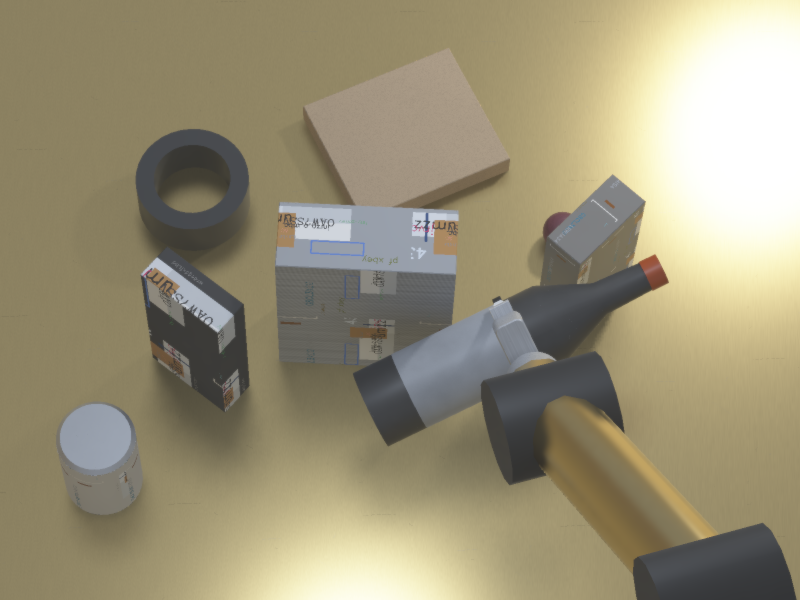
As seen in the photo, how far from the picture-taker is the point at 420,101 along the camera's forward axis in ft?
9.399

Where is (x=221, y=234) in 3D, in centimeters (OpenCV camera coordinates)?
(-17.7, -6.5, 280.3)

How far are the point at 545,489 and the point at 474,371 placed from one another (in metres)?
0.184

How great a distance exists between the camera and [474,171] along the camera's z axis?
111.48 inches

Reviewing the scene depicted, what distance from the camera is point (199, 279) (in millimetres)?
2596

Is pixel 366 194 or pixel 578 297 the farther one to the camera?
pixel 366 194

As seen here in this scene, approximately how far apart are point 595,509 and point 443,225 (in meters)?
0.482

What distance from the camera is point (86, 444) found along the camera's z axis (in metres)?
2.608

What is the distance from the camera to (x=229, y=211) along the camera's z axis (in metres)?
2.783

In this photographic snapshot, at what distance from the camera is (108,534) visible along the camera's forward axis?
2.688m

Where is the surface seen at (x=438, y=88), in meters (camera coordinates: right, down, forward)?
(0.039, -0.215, 2.872)

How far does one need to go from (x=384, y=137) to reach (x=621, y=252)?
11.37 inches

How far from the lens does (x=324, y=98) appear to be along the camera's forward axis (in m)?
2.864

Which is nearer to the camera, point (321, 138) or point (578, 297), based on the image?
point (578, 297)

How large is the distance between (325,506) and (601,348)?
0.318 m

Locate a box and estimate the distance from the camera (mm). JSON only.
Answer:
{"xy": [407, 135], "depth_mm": 2848}

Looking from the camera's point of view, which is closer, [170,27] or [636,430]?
[636,430]

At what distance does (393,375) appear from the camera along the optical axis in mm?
2601
